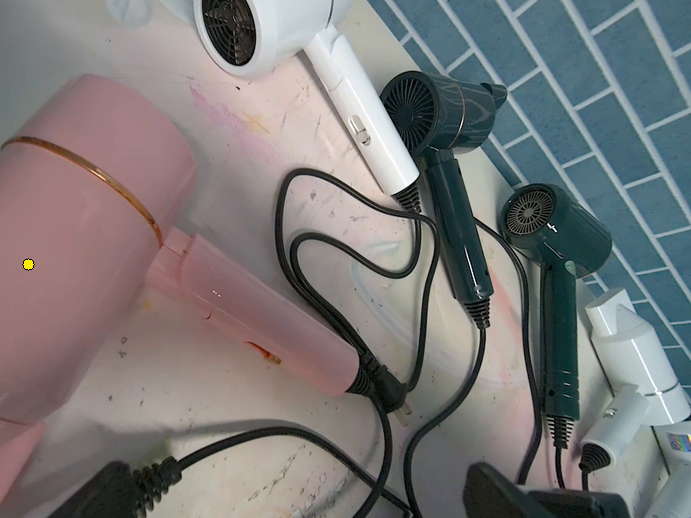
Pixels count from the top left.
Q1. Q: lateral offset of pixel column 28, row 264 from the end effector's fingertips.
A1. left: 9.1 centimeters

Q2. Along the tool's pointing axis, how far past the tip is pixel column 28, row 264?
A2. 4.3 centimeters

